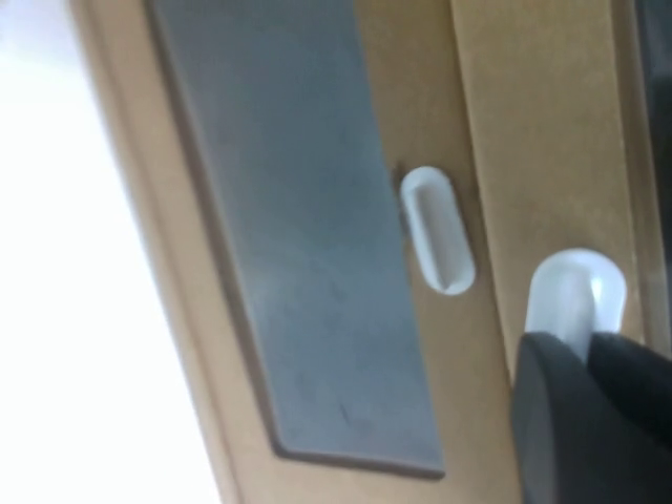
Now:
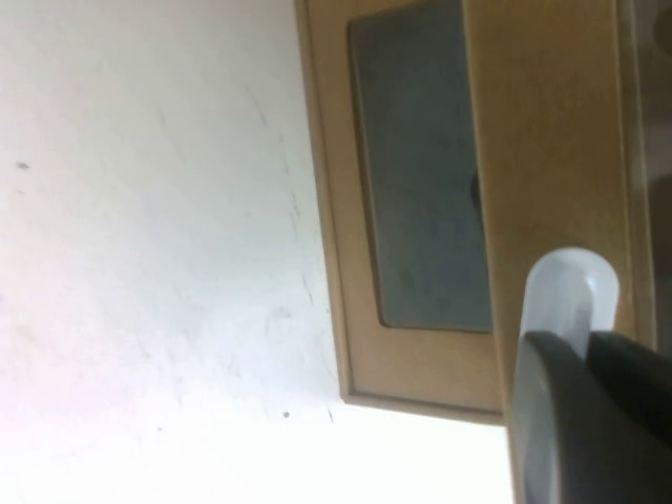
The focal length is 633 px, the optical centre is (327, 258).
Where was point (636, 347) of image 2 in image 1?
on the gripper
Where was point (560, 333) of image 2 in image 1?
moved
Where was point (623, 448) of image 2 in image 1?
on the gripper
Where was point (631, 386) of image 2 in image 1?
on the gripper
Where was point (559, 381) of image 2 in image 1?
on the gripper
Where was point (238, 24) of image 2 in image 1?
out of view
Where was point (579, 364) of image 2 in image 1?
on the gripper
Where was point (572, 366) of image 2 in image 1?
on the gripper
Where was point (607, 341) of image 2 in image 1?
on the gripper
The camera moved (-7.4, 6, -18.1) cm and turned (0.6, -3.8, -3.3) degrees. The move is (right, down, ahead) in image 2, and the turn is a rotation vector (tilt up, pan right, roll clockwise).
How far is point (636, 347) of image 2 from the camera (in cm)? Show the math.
Same point in image 1: it moves with the camera, so can't triangulate
Depth ≈ 10.7 cm
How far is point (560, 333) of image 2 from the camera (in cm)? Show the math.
Same point in image 1: it moved, so can't triangulate
Depth ≈ 11.7 cm
